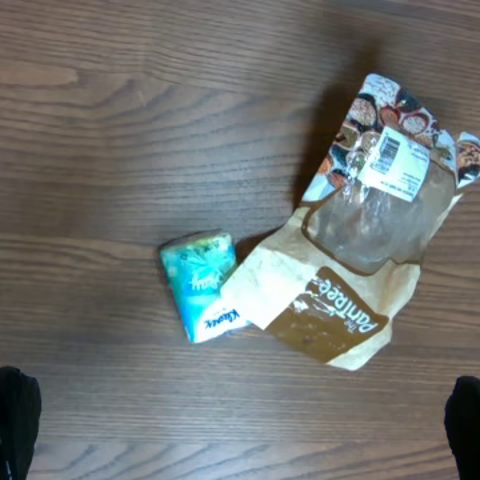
Prompt: What side-to-side motion aligns the claw with the teal packet at [198, 258]? Tell me briefly.
Response: 3.0 cm left, roughly.

Prompt: Sideways distance, fingertips to the white label at [392, 172]? Tell me briefly.
Response: For the white label at [392, 172]: 10.4 cm right.

Prompt: Report the depth value at the teal packet at [198, 258]. Tell me briefly.
Response: Estimated at 31.0 cm.

